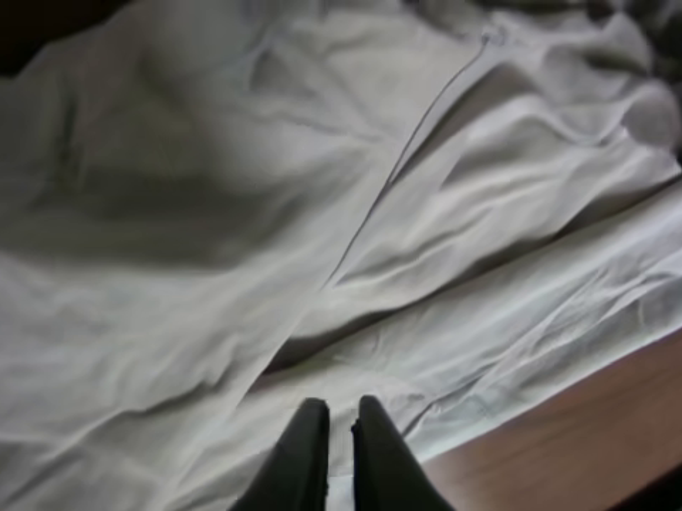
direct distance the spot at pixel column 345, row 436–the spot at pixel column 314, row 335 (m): 0.049
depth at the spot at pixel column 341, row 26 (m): 0.124
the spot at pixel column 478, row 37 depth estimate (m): 0.139
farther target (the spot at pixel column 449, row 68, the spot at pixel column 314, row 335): spot at pixel column 314, row 335
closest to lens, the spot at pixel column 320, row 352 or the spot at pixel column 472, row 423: spot at pixel column 320, row 352
